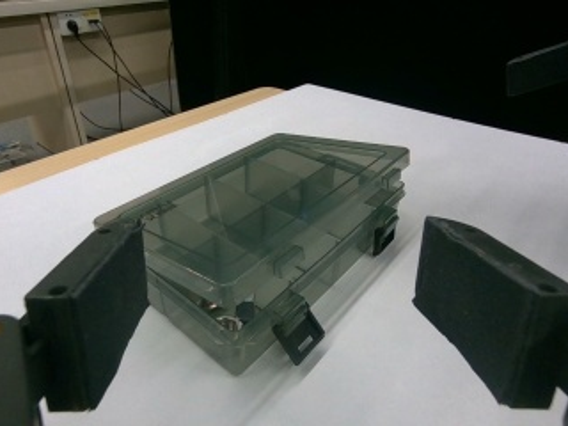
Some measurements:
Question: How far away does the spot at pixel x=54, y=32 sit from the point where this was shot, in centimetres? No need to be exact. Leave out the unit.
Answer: 140

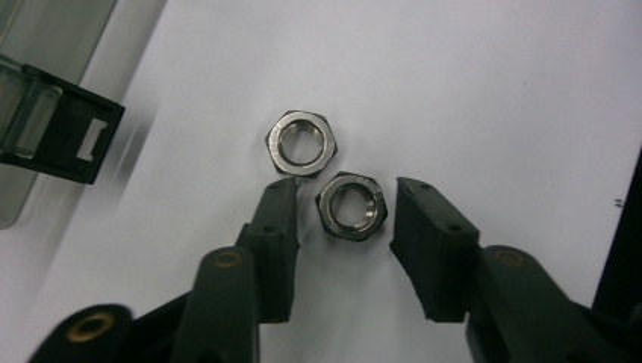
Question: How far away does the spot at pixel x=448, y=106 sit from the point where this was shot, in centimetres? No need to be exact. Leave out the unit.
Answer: 12

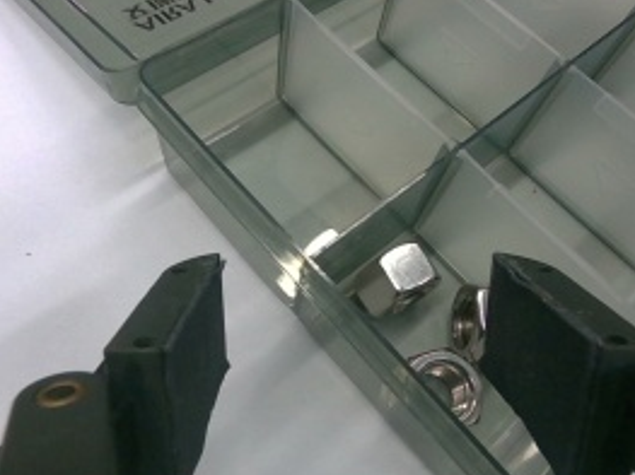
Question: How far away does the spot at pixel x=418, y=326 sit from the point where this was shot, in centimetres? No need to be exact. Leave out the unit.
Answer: 15

